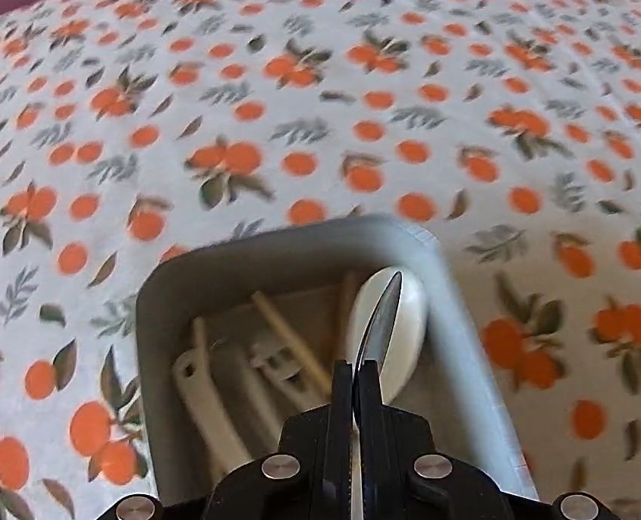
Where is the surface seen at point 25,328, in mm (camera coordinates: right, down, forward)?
(-167, 38, 223)

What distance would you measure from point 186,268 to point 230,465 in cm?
8.1

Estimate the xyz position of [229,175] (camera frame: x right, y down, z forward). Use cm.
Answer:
(-5.6, -5.1, 27.7)

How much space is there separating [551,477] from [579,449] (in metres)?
0.021

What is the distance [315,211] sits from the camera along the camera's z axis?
0.262 metres

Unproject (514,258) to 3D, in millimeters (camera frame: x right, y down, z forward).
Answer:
(108, -1, 245)

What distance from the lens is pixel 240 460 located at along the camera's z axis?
16.6 cm

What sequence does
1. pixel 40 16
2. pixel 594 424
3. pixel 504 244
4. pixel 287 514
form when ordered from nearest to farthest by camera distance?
pixel 287 514
pixel 594 424
pixel 504 244
pixel 40 16

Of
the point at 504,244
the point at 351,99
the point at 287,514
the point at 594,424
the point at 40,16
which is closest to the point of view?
the point at 287,514

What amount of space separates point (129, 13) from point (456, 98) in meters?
0.336

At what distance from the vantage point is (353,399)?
0.109 m

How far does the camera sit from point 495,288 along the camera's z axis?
0.234 metres

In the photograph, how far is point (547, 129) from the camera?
303 millimetres

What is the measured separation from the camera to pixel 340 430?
0.095m

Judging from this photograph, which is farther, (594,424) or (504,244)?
(504,244)

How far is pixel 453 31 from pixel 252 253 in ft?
1.003

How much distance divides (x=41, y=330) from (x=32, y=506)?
0.096 metres

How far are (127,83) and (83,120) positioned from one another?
0.048 metres

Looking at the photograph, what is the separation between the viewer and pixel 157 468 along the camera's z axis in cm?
14.1

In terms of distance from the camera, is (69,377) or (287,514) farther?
(69,377)

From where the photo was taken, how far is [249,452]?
0.620 ft

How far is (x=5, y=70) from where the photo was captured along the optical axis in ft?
1.200
